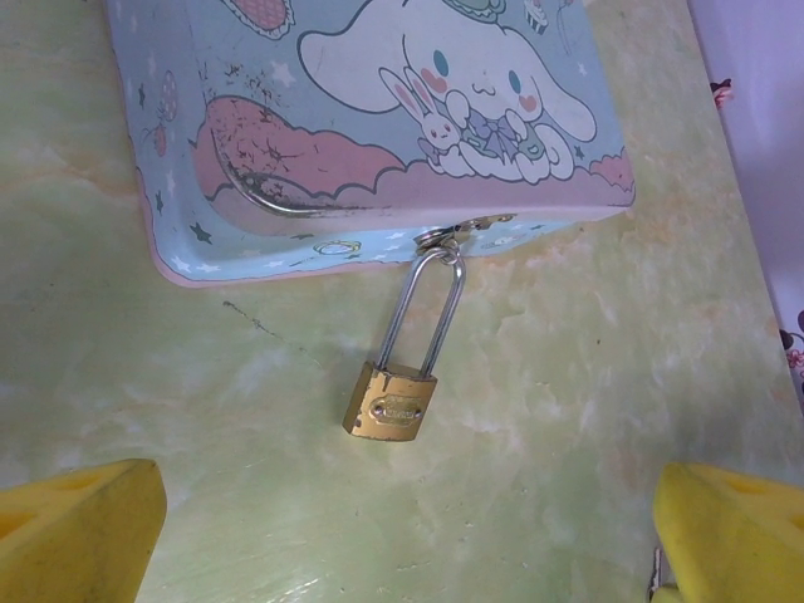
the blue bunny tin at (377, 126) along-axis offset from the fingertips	6.0 cm
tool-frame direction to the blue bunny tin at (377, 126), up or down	up
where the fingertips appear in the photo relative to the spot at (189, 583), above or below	above
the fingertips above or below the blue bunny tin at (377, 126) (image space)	below
